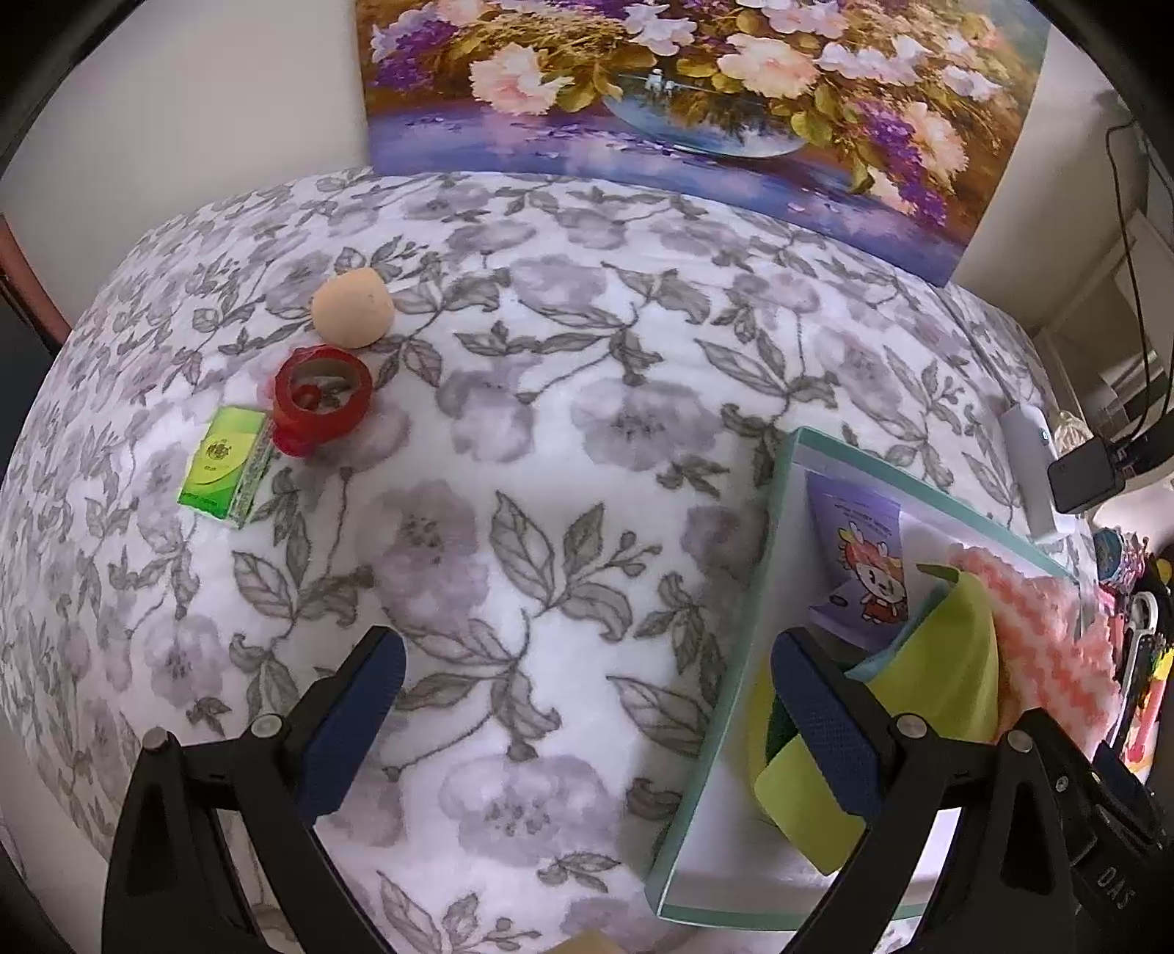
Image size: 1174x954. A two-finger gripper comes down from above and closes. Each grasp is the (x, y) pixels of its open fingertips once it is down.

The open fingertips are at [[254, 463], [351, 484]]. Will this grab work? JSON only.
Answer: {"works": false, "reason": "slips"}

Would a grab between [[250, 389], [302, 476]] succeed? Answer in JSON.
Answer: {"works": false, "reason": "slips"}

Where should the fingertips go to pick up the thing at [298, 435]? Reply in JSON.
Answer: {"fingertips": [[282, 469], [362, 352]]}

